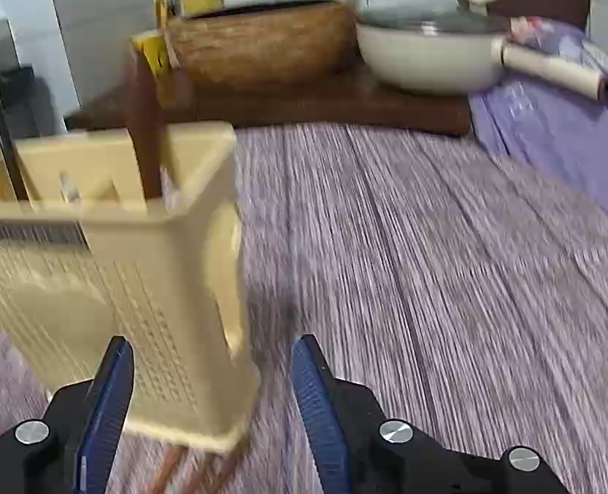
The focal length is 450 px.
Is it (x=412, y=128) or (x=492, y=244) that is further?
(x=412, y=128)

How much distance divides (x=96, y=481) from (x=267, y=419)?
0.183m

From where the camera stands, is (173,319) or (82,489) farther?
(173,319)

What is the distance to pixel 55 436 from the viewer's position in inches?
2.71

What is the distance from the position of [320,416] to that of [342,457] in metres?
0.018

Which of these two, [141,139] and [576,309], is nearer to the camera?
[141,139]

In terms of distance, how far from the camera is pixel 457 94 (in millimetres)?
685

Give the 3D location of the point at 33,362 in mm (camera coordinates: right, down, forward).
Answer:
(-153, 70, 220)

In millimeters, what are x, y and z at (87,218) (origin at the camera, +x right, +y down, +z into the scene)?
(-72, -9, 139)

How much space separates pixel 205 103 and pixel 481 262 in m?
0.594

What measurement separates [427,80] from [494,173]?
26.7 centimetres

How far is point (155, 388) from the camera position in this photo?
20.5cm

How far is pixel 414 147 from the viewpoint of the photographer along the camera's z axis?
534 millimetres

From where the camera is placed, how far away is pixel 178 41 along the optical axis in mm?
762

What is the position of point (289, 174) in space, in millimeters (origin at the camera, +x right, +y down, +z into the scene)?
(-15, -80, 492)

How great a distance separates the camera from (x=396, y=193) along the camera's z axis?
17.49 inches

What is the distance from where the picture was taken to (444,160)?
497 millimetres

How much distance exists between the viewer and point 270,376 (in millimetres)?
271

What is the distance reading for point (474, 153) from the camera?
51.0 cm

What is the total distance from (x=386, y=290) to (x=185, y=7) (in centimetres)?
100.8

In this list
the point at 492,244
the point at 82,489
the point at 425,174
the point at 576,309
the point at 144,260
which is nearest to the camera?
the point at 82,489

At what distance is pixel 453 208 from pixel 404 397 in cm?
22.0

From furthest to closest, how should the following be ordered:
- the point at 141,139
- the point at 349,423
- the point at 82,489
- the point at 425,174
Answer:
the point at 425,174, the point at 141,139, the point at 349,423, the point at 82,489
